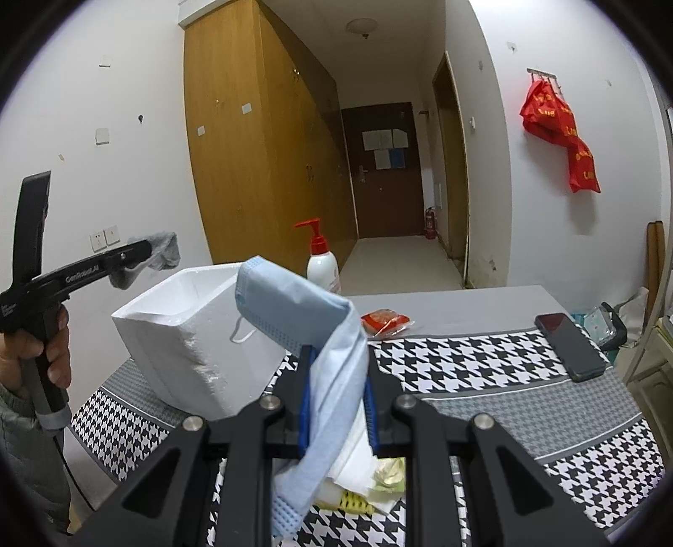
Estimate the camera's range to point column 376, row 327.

about 0.42 m

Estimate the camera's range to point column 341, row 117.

about 3.22 m

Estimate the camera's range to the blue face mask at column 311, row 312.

about 0.11 m

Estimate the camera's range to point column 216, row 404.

about 0.25 m

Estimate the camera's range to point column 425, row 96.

about 2.59 m

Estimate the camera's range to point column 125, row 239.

about 0.96 m

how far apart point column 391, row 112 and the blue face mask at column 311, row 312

about 3.97 m

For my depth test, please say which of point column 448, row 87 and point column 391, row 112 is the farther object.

point column 391, row 112

